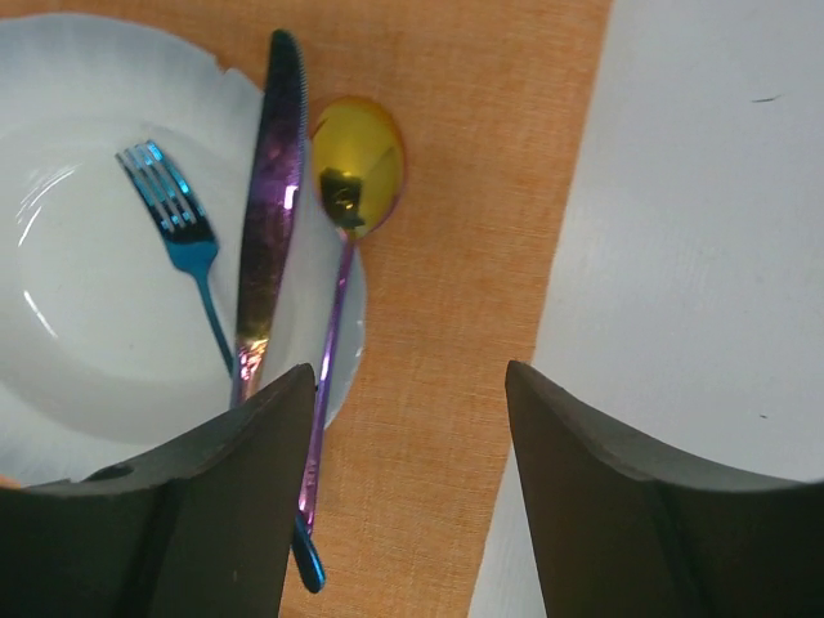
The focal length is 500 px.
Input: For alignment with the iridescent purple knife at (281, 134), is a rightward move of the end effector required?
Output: no
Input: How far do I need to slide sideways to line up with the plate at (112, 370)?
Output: left: 147 mm
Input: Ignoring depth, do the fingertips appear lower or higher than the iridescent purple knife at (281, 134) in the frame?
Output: lower
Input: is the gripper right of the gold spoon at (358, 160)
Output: yes
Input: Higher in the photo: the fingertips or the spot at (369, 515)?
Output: the fingertips
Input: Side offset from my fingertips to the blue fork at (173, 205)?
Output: left: 105 mm
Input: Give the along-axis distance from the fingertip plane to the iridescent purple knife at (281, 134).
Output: 89 mm
